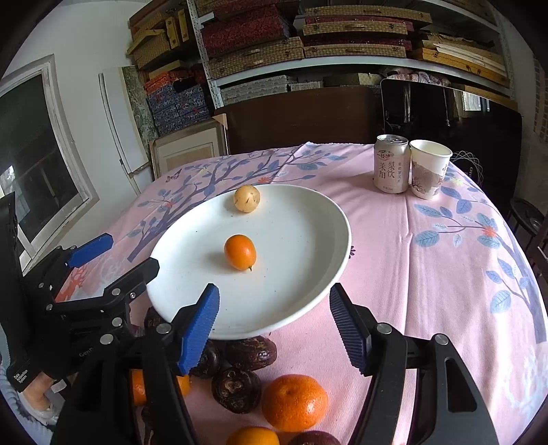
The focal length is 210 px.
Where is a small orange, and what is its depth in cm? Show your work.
Position in the image: (240, 252)
Opposite edges: (240, 234), (240, 270)
Apparent span = 270 - 234 = 36 px
Physical span ~ 4.0 cm
Distance = focal length * physical span / apparent span = 210 * 4.0 / 36 = 23.3 cm
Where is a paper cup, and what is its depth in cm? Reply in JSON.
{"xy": [431, 156], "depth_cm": 22.9}
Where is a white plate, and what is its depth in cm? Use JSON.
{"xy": [299, 232], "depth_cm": 27.8}
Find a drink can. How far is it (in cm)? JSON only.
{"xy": [393, 153], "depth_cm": 27.1}
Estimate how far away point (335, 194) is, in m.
0.340
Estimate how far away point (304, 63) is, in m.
0.806
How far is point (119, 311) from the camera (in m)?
0.101
